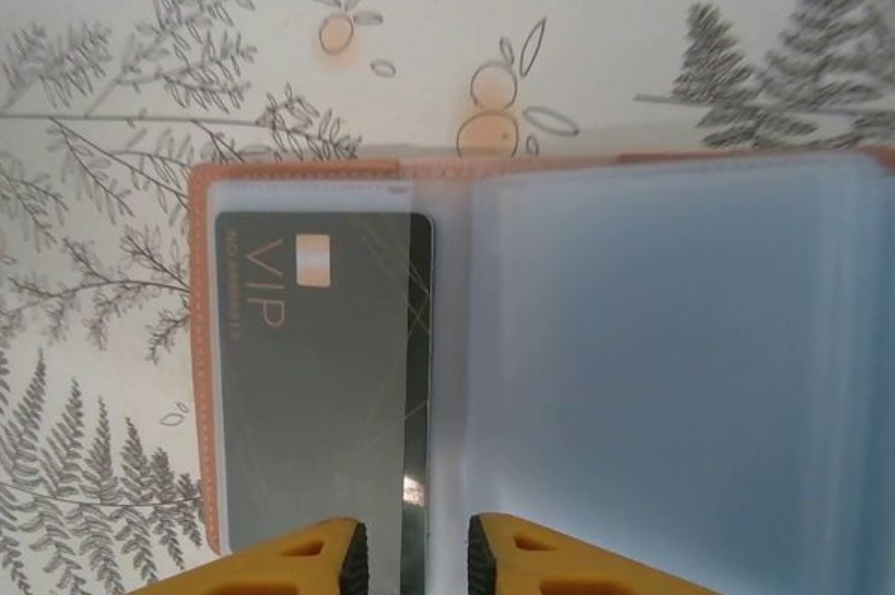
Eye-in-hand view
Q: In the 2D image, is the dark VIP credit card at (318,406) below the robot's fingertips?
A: No.
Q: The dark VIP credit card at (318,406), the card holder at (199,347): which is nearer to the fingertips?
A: Measured against the dark VIP credit card at (318,406) and the card holder at (199,347), the gripper tips sit closer to the dark VIP credit card.
